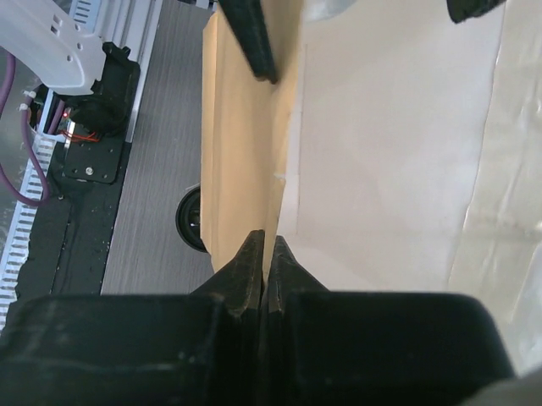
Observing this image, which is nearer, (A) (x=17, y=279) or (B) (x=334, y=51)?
(B) (x=334, y=51)

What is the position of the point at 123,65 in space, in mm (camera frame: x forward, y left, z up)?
(394, 179, 164)

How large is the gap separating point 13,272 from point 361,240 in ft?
1.49

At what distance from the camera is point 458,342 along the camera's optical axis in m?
0.03

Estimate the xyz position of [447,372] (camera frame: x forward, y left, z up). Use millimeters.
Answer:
(30, -16, -16)

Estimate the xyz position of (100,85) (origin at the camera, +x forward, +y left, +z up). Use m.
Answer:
(0.363, 0.190, 0.129)

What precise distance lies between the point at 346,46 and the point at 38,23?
285mm

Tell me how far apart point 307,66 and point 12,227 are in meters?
0.44

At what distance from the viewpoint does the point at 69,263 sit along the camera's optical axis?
0.46 metres

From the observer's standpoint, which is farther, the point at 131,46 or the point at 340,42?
the point at 131,46

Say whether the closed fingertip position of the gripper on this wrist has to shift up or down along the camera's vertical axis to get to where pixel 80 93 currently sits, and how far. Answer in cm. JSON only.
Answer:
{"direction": "up", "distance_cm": 13.7}

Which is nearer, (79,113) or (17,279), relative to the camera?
(79,113)

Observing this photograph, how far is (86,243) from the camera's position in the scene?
1.537ft

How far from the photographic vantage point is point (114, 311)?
3.3 cm

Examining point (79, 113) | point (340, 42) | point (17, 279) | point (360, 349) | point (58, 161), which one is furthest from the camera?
point (58, 161)

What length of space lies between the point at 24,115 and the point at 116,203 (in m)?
0.18

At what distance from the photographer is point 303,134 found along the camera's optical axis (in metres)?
0.34

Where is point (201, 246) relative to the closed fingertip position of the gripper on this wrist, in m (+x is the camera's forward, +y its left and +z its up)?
(0.262, 0.085, -0.037)

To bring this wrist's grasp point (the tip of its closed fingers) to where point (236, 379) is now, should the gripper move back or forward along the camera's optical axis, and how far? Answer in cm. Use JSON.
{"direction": "back", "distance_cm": 9.2}

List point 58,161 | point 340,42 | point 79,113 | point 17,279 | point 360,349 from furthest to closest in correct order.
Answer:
point 58,161 → point 17,279 → point 79,113 → point 340,42 → point 360,349

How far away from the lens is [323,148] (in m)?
0.35

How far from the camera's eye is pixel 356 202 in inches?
14.28

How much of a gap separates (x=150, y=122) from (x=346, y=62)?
325mm

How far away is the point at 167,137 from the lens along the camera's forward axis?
52.4cm

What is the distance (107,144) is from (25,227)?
6.25 inches

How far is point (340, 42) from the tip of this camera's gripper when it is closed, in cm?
26.8

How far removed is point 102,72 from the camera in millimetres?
362
